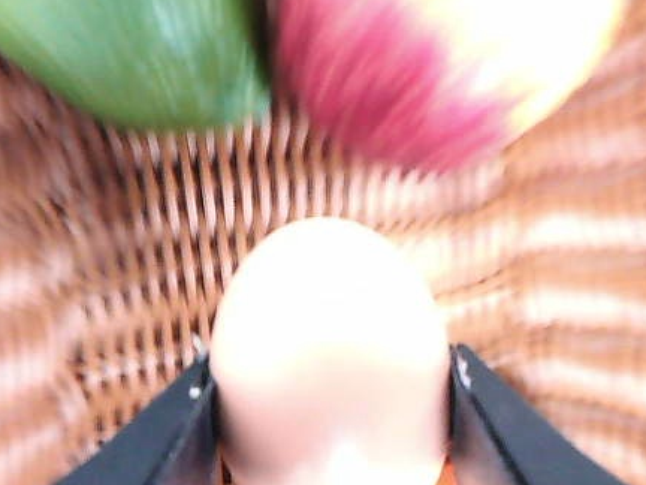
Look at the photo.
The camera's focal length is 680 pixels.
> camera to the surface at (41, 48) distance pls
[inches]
5.6
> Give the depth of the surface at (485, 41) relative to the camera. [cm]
12.9
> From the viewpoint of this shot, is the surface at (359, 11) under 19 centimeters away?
yes
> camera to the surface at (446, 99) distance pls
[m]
0.133
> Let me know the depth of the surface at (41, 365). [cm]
18.2
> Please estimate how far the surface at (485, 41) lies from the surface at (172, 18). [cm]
6.6
